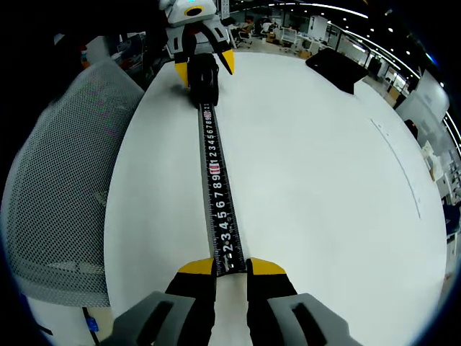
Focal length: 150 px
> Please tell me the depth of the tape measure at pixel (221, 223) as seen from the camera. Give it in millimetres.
The tape measure at pixel (221, 223) sits about 136 millimetres away.
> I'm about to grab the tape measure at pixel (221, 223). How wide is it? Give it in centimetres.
I'd estimate 2.7 centimetres.
